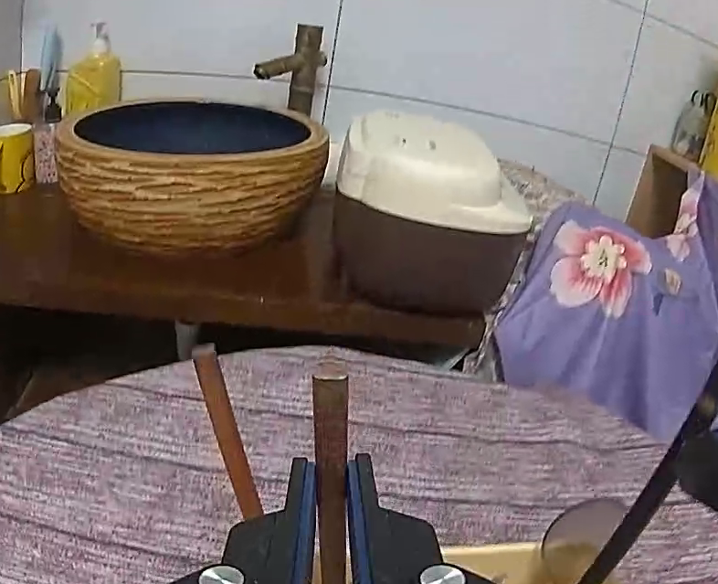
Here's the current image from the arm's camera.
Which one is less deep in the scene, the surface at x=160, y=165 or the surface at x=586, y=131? surface at x=160, y=165
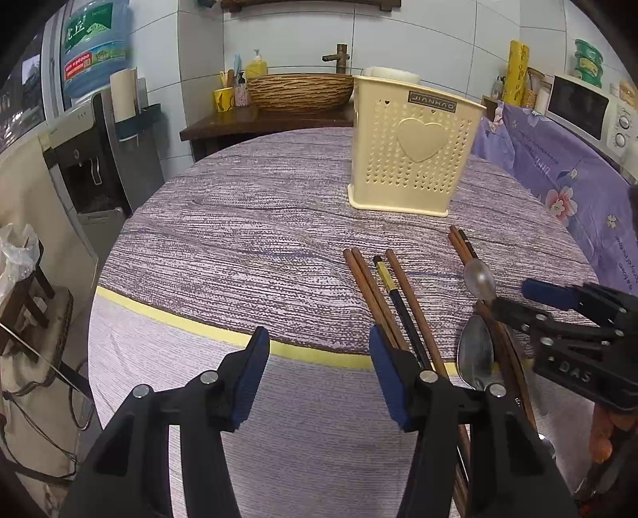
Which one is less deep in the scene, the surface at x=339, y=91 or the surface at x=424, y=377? surface at x=424, y=377
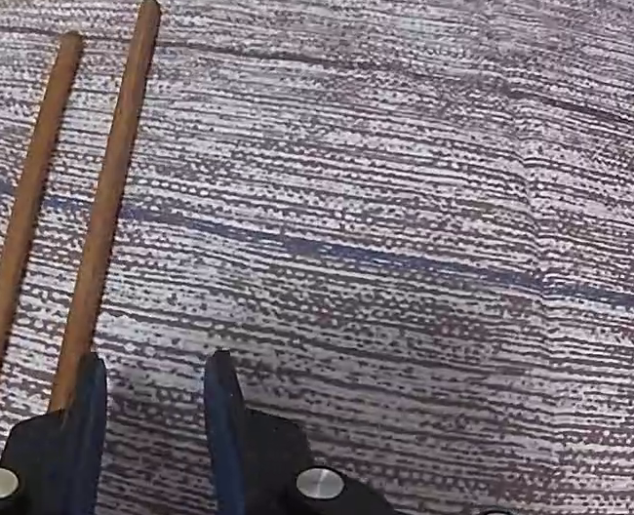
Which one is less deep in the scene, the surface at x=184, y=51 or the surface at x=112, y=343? surface at x=112, y=343
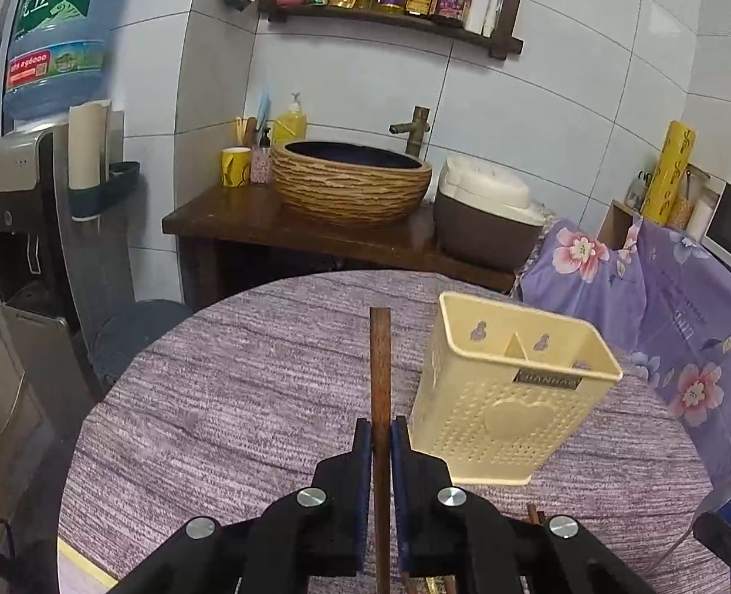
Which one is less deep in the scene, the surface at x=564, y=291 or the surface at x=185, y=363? surface at x=185, y=363
